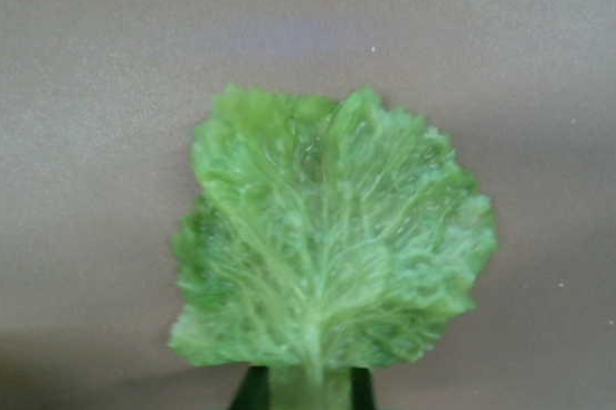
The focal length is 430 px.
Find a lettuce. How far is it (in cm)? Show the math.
Pixel: (333, 242)
Opposite edges: (196, 203), (419, 358)
Apparent size = sqrt((419 - 196)**2 + (358 - 203)**2) = 272 px
Real size ~ 9.7 cm
Distance = focal length * real size / apparent size = 430 * 9.7 / 272 = 15.3 cm
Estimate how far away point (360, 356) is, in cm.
15.1
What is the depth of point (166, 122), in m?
0.154
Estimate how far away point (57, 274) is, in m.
0.165
